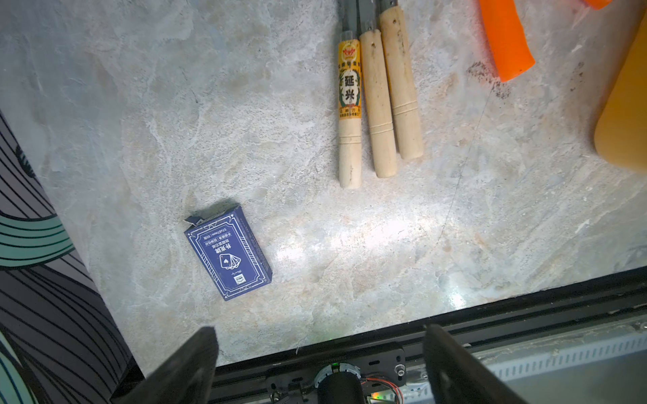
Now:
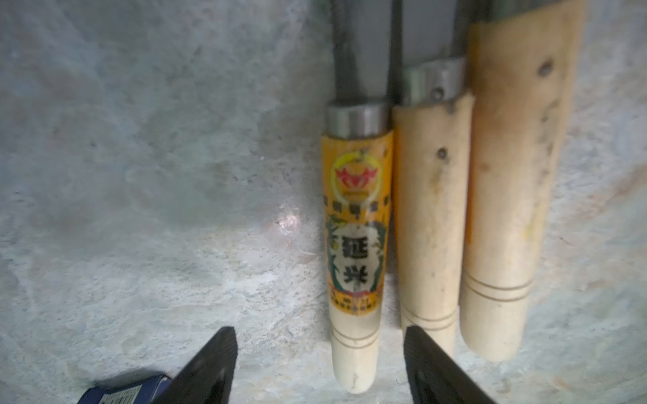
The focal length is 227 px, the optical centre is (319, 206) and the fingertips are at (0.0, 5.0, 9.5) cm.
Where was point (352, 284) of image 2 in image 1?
[348, 100]
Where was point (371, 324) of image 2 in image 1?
[357, 126]
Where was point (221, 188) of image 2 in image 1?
[299, 72]
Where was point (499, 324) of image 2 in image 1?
[408, 126]
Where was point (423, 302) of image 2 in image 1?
[376, 114]
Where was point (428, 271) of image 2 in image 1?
[376, 95]
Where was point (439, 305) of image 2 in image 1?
[382, 114]
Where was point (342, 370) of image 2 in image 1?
[345, 166]
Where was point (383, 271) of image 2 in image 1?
[360, 98]
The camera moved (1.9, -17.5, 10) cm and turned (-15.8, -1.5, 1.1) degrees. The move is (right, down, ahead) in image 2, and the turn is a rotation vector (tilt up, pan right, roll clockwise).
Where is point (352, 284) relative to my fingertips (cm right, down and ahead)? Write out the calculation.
Same point in image 1: (348, 100)
Lens distortion: small, but non-square pixels can throw off triangulation
Estimated depth: about 8.0 cm
Right of the camera: about 1.2 cm
Down from the camera: about 2.6 cm
From the fingertips = (right, down, depth) - fingertips = (1.2, 2.6, 8.0) - (0.0, 5.0, 9.5) = (1.2, -2.4, -1.5) cm
Between the fingers? no
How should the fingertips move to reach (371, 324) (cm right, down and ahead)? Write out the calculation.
Same point in image 1: (357, 126)
Lens distortion: small
Corrected for the turn = (357, 126) rotated by (15.8, 1.5, -1.1) degrees = (367, 44)
Parallax in y = 44 - 324 = -280 px
Pixels from centre = 44 - 206 = -162 px
Depth = (focal length * move down - pixels from centre * move ahead) / parallax = (227 * (-17.5) - (-162) * 10) / (-280) = (-3972.5 - (-1620)) / (-280) = -2352.5 / (-280) = 8.4 cm
Right of the camera: about 1.9 cm
Down from the camera: about 4.1 cm
From the fingertips = (right, down, depth) - fingertips = (1.9, 4.1, 8.4) - (0.0, 5.0, 9.5) = (1.9, -0.9, -1.1) cm
Between the fingers? maybe
